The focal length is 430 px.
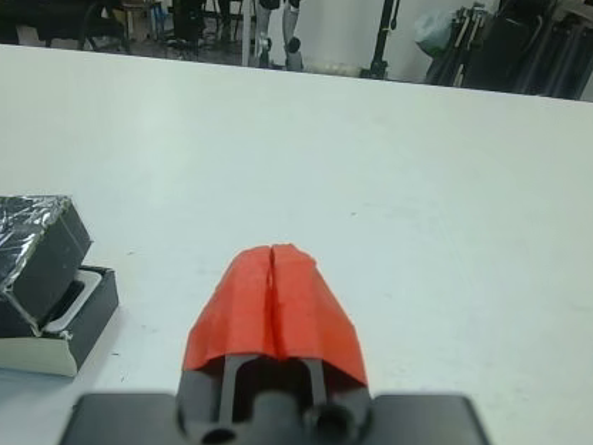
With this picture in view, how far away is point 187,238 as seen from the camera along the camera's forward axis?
9.93 inches

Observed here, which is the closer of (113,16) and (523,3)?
(523,3)

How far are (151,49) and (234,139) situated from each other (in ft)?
10.882

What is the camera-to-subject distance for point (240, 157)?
0.368 metres

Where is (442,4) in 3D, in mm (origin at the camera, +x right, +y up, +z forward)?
(911, 1344, 3001)

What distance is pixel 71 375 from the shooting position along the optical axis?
15.1 cm

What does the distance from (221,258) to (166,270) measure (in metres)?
0.032

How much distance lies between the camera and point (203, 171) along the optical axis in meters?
0.337

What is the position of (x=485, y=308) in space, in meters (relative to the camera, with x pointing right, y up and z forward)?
(0.099, -0.045, 0.225)

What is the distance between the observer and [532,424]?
163mm

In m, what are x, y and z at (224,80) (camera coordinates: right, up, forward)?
(-0.092, 0.177, 0.573)

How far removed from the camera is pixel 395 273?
0.800 ft

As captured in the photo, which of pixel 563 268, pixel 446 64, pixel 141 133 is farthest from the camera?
pixel 446 64

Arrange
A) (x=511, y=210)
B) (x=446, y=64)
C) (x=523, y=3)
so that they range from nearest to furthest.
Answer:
(x=511, y=210) → (x=523, y=3) → (x=446, y=64)

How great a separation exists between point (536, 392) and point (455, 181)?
0.216 m

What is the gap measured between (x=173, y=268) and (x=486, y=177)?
0.915ft

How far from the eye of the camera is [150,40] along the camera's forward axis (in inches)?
138.31

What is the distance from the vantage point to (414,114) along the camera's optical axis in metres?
0.515

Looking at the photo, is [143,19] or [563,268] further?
[143,19]

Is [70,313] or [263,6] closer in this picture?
[70,313]

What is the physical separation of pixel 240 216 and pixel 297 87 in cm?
33.7

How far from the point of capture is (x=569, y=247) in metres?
0.290

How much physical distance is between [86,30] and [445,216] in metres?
2.842
